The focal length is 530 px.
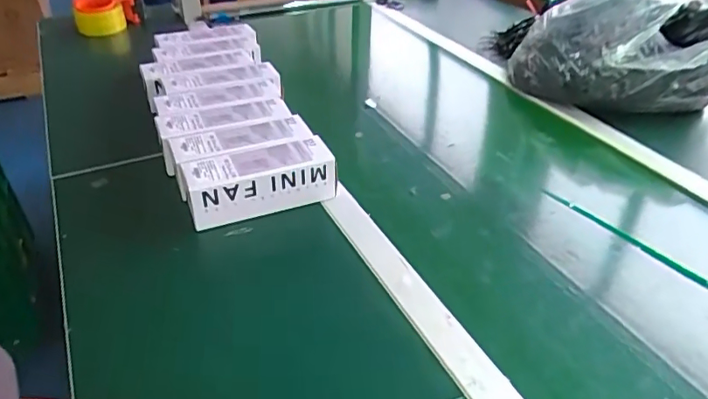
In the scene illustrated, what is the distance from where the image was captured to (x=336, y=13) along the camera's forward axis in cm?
139.8

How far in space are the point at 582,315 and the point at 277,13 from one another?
1.001 meters

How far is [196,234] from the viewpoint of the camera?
2.049ft

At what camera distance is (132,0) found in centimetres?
119.3

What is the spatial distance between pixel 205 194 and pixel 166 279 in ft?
0.551

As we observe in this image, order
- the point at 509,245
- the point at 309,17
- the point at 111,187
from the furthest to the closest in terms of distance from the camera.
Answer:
the point at 309,17
the point at 111,187
the point at 509,245

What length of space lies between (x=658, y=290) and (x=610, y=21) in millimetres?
450

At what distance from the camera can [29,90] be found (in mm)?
2397

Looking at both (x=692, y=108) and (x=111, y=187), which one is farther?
(x=692, y=108)

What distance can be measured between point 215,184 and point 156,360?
0.337 m

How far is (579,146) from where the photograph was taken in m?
0.936

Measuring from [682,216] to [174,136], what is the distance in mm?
848

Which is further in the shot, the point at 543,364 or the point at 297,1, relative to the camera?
the point at 297,1

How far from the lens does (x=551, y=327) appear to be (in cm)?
52.7

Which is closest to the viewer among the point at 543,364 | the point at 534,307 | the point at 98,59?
the point at 543,364

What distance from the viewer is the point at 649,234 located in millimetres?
963

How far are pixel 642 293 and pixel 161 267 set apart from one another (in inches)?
22.15

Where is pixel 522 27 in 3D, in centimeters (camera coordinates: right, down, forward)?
(33.8, -34.5, 106.4)

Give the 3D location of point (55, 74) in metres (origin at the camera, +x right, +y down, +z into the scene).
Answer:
(-0.718, -0.299, 1.273)

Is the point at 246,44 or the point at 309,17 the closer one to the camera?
the point at 246,44

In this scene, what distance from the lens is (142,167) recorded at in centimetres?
73.6

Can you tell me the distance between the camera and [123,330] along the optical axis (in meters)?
0.755

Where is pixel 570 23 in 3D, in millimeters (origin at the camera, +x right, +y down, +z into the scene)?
(358, -291, 877)
